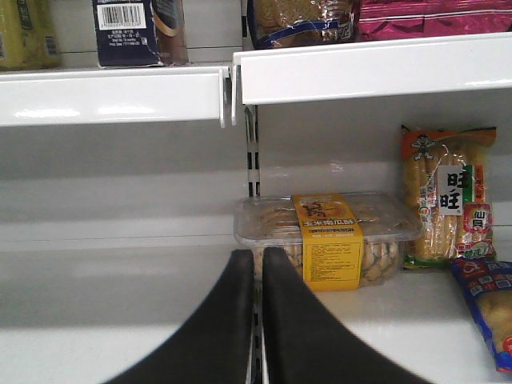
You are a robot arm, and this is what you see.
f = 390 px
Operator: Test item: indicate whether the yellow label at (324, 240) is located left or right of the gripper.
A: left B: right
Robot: B
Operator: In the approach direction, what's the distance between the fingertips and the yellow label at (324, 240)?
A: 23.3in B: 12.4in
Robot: B
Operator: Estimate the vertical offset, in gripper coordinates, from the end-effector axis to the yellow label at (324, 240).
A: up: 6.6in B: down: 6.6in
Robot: B
